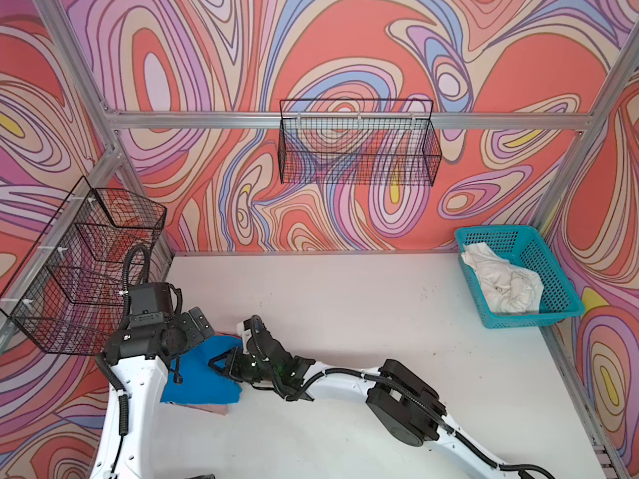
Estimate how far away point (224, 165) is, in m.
1.045
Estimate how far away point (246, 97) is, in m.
0.911
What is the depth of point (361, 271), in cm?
127.2
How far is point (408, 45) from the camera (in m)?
0.840
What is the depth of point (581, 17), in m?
0.795
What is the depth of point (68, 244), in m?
0.751
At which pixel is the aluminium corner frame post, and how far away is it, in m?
(80, 58), 0.806 m
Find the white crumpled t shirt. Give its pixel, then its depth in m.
(508, 287), 1.093 m
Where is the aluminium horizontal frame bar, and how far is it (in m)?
(114, 120), 0.904 m
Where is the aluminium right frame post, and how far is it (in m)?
(638, 46), 0.794 m
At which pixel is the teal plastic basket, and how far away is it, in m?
(524, 246), 1.195 m
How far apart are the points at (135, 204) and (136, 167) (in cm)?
24.0
